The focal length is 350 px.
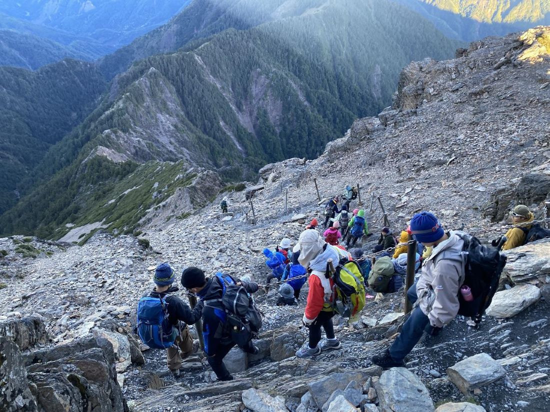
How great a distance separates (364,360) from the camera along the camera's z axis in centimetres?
525

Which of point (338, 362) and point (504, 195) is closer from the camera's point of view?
point (338, 362)

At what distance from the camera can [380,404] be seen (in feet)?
13.5

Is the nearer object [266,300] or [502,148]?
[266,300]

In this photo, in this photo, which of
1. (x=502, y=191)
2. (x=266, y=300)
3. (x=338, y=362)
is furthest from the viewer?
(x=502, y=191)

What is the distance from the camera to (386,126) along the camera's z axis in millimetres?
34000

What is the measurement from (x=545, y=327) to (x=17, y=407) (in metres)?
6.25

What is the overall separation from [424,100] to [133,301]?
31521mm

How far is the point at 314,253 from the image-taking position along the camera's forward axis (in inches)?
196

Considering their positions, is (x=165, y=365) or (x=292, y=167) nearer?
(x=165, y=365)

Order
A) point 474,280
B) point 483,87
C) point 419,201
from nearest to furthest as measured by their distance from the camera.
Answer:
point 474,280 → point 419,201 → point 483,87

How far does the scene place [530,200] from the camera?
10812 millimetres

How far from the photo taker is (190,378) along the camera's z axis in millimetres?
6398

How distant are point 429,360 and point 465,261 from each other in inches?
68.8

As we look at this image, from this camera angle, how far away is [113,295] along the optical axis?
13.5 meters

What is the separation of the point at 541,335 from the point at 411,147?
2368 centimetres

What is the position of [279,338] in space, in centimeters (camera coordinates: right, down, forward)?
(9, 241, 638)

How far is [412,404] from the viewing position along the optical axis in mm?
3926

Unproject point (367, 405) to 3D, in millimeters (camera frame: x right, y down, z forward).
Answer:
(1083, 2341, 4117)

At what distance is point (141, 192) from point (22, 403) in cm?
6350

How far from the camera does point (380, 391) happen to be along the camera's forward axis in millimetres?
4195

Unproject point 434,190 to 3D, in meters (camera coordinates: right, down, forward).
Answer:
(8.24, -0.80, 18.16)

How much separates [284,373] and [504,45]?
126ft
